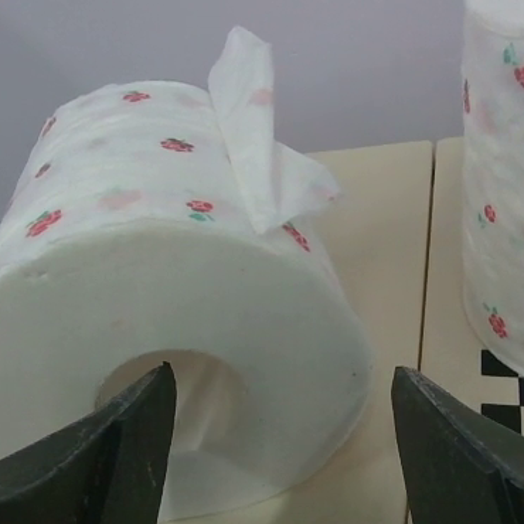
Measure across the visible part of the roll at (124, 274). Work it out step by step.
True size ≈ 14.6 cm
Edge pixels: (54, 113), (227, 509)
Size in pixels = sqrt((227 - 54)^2 + (509 - 113)^2) = 432 px
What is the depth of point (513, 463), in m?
0.084
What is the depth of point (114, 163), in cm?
14.0
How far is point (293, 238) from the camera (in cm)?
13.5
